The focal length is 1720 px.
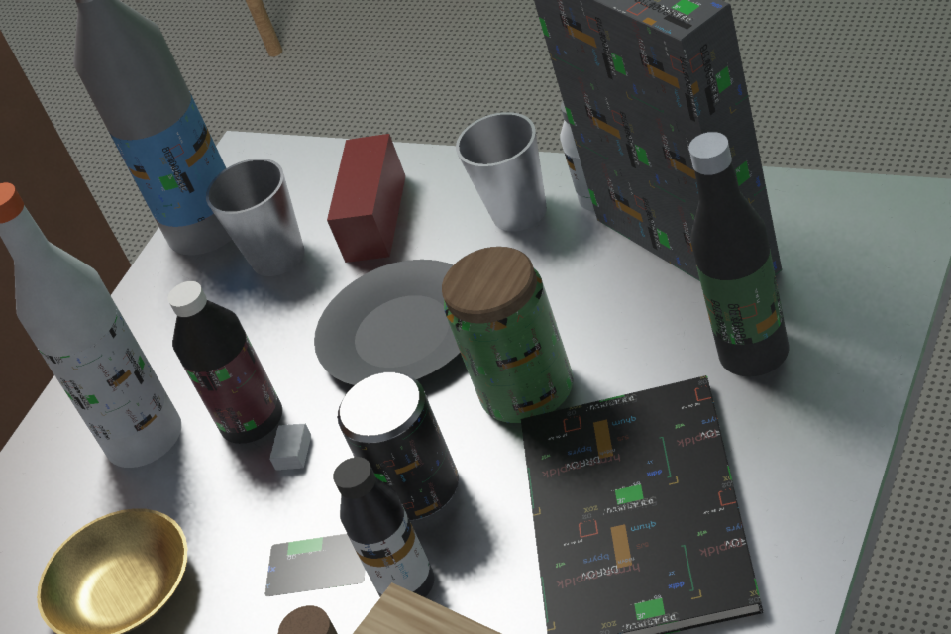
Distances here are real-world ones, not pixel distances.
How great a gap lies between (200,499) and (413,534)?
0.26m

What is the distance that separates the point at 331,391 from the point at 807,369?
42.9 cm

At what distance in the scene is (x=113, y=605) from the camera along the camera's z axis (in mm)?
1442

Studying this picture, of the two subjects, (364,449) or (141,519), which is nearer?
(364,449)

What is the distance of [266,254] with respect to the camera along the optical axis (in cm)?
166.9

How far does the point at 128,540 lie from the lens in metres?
1.48

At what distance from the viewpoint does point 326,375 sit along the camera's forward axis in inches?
62.03

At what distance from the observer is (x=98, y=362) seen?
146.8 cm

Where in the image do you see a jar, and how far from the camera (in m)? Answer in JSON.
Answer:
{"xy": [506, 334], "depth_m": 1.389}

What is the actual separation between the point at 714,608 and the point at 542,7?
1.718 ft

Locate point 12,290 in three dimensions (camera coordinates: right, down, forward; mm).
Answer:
(-539, -31, 1996)

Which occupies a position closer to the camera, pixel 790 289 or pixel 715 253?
pixel 715 253

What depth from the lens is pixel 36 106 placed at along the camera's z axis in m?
2.00

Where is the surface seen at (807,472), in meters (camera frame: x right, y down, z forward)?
(0.262, 0.122, 1.354)

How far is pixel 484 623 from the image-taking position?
1333 mm

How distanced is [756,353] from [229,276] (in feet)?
1.86

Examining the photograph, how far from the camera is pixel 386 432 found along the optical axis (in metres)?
1.35

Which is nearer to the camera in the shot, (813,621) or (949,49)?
(813,621)

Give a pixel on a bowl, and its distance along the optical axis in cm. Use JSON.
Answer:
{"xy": [113, 574], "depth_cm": 146.7}
